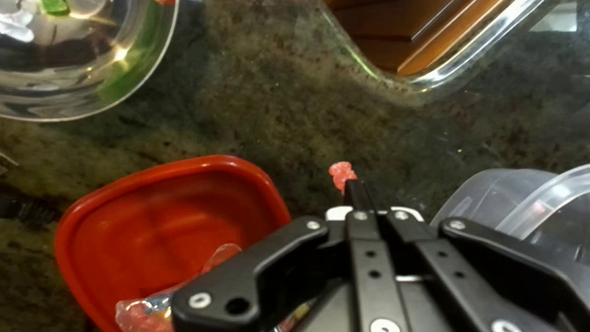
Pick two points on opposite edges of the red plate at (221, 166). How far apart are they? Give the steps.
Real span ≈ 14.9 cm
Edges: (67, 285), (254, 165)
Span in pixels = √((254 − 67)² + (285 − 165)²) = 222 px
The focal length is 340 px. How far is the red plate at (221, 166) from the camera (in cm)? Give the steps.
Distance from the camera = focal length × real span ÷ span in pixels = 340 × 14.9 ÷ 222 = 22.8 cm
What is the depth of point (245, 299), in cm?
8.7
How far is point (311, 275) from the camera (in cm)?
12.3
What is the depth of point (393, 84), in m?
0.241
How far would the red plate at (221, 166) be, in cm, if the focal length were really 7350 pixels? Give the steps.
Distance from the camera = focal length × real span ÷ span in pixels = 7350 × 14.9 ÷ 222 = 493.3 cm
